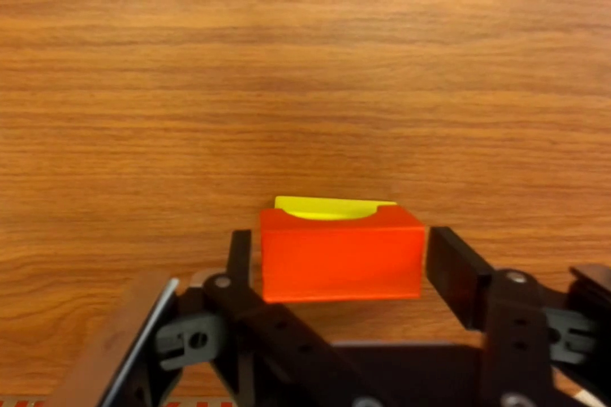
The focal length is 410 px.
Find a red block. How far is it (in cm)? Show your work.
Location: (343, 263)
Endpoints: (262, 255), (422, 251)
Span in pixels = sqrt((422 - 262)^2 + (255 - 251)^2) = 160 px
Physical span ≈ 6.0 cm
Depth = focal length * physical span / span in pixels = 410 * 6.0 / 160 = 15.4 cm
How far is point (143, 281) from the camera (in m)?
0.116
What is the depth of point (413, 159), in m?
0.209
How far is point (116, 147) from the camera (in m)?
0.206
